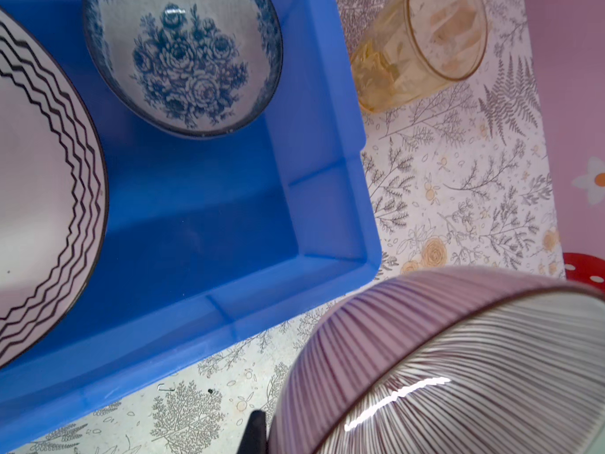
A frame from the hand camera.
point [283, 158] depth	0.259 metres
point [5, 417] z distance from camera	0.115 metres
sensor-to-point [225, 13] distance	0.221 metres
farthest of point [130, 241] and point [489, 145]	Point [489, 145]
